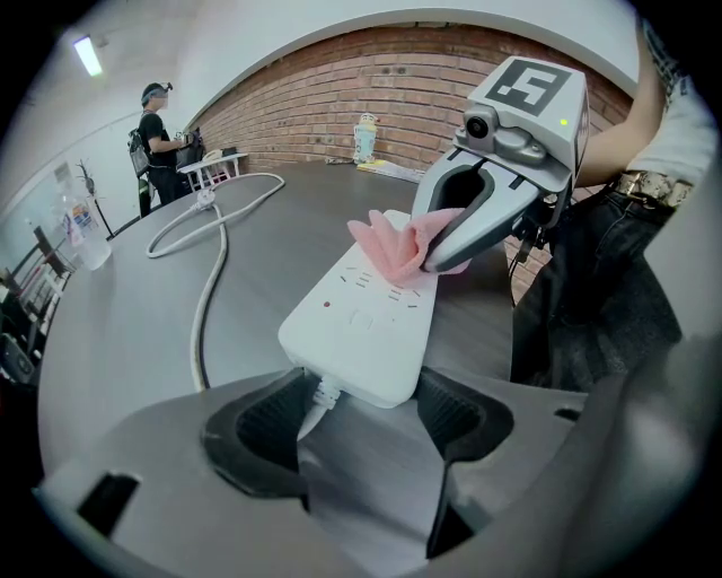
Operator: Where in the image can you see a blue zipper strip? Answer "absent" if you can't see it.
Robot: absent
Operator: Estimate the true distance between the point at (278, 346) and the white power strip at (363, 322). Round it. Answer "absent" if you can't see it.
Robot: Approximately 7 centimeters
